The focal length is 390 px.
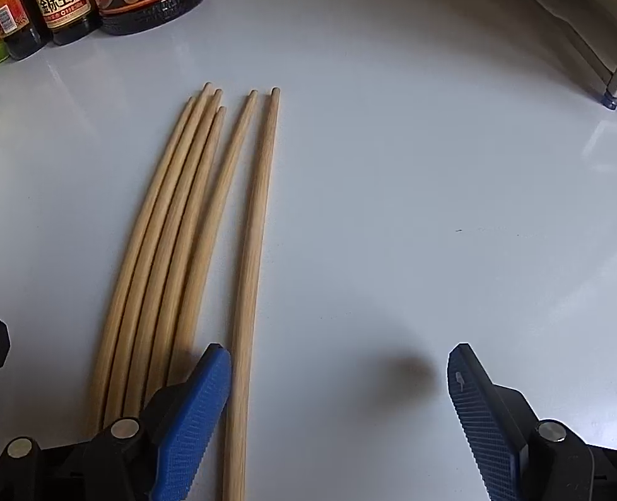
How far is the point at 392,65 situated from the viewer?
0.210 meters

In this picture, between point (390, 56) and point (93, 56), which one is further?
point (93, 56)

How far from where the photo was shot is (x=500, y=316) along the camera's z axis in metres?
0.130

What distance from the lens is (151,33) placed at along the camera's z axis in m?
0.263

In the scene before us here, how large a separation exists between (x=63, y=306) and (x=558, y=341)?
204 millimetres

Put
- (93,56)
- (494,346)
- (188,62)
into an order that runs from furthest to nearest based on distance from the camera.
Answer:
(93,56) → (188,62) → (494,346)

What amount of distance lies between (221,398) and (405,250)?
8.7cm

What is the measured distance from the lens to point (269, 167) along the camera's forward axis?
16.9 centimetres

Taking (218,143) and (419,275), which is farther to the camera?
(218,143)

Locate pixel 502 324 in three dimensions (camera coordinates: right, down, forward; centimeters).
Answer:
(7.1, 2.7, 12.8)

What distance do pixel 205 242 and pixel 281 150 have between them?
0.058 m

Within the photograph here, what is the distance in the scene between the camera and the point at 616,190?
0.155 metres

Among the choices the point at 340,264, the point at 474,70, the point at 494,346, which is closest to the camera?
the point at 494,346

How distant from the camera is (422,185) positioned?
0.162 meters

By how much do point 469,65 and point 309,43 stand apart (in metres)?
0.103

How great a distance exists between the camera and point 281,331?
0.134m

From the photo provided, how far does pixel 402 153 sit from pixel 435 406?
112mm

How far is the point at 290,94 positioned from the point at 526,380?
17.8 cm

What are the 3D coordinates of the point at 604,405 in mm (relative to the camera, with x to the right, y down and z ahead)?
(111, 59, 106)

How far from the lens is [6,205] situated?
0.597 ft

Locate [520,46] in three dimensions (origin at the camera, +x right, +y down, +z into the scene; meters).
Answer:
(0.151, -0.152, 0.224)

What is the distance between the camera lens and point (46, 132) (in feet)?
0.693
